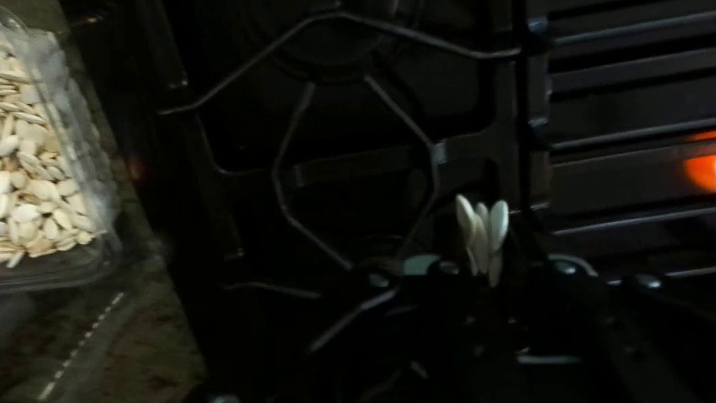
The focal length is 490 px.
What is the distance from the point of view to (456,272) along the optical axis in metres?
0.125

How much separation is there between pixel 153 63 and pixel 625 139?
321 millimetres

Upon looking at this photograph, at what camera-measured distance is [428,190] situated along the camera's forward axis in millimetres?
322

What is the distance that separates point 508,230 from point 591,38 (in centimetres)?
22.1

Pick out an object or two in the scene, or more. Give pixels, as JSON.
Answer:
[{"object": "rectangular clear plastic tub", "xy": [83, 129]}, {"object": "brown-speckled stone counter", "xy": [147, 337]}]

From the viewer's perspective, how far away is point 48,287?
15.06 inches

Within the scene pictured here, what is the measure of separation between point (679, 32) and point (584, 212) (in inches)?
5.38

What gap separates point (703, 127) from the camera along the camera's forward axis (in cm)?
33.4

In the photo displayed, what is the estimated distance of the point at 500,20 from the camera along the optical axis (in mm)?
298

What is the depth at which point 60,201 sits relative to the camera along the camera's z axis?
0.355m

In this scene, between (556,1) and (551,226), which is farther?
(551,226)

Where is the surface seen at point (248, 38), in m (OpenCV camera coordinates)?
(-0.068, -0.103, 0.315)

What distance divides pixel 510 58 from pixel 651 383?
24.5cm

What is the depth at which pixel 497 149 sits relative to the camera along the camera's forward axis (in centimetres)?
33.4

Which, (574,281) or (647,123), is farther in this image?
(647,123)

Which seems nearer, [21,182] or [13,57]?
[13,57]

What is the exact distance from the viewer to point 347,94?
33.1 centimetres

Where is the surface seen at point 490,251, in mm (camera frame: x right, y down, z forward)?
(42, 16, 153)
